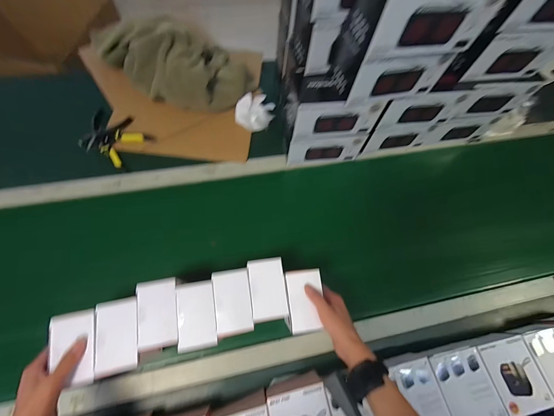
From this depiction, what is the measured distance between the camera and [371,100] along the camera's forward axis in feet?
1.651

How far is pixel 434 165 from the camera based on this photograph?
3.278ft

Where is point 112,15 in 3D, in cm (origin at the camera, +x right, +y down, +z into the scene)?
(-60.5, -70.9, 91.3)

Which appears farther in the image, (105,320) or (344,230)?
(344,230)

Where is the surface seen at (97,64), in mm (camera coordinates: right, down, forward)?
(-504, -404, 697)

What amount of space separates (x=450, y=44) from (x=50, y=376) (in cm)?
79.7

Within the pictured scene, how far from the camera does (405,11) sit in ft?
1.141

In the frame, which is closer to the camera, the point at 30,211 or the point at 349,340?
the point at 349,340

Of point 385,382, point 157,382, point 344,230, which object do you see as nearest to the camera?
point 385,382

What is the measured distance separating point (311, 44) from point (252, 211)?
0.370 m

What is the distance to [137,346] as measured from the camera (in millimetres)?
388

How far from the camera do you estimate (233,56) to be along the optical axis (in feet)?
2.457

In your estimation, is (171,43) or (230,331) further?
(171,43)

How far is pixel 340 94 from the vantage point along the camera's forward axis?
50.0 cm

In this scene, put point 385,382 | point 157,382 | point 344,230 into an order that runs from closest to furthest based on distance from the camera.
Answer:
1. point 385,382
2. point 157,382
3. point 344,230

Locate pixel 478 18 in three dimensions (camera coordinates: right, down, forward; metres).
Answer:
(0.307, -0.289, 0.378)

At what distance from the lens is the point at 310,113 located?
1.663 feet

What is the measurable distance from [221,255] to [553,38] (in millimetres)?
806

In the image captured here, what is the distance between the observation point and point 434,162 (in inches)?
39.11

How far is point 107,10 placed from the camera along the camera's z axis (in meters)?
0.891

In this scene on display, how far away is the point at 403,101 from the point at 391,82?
0.280ft

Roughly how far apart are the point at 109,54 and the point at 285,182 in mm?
568

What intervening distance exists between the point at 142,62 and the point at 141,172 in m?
0.279
